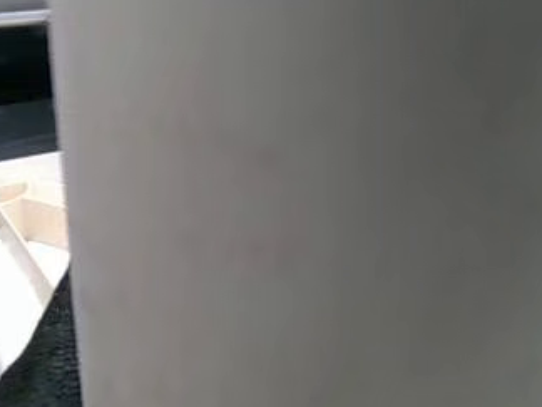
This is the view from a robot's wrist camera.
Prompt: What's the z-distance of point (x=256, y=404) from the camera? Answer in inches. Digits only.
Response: 2.2

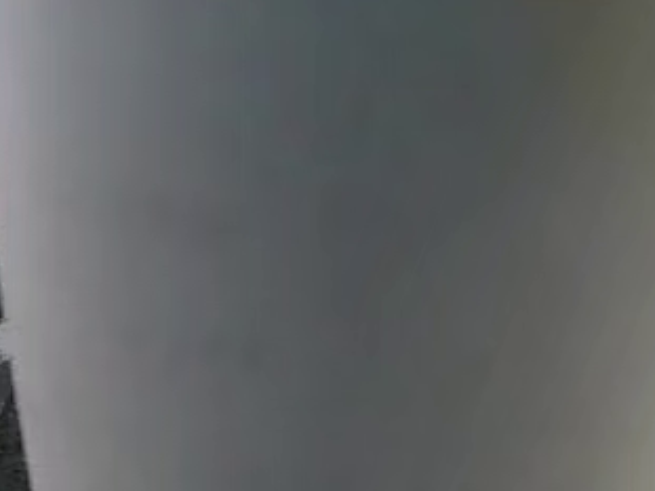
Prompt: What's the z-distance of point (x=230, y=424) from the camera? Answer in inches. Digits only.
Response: 2.0

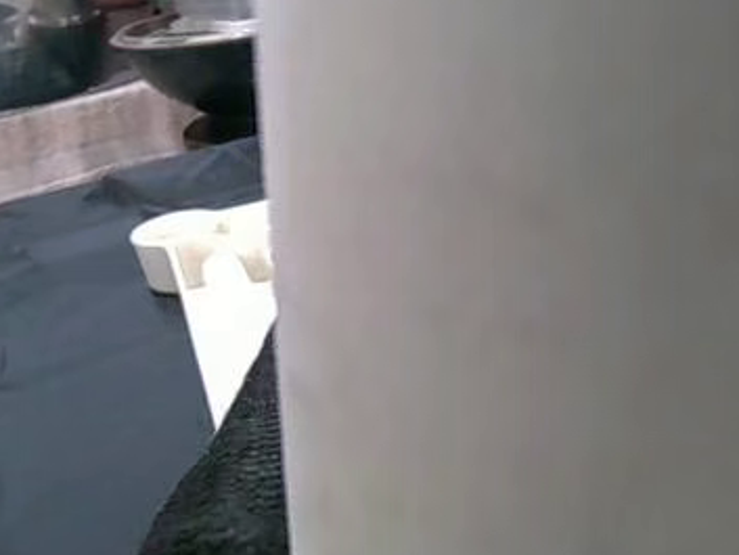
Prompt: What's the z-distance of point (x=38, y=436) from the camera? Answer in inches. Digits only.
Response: 15.7

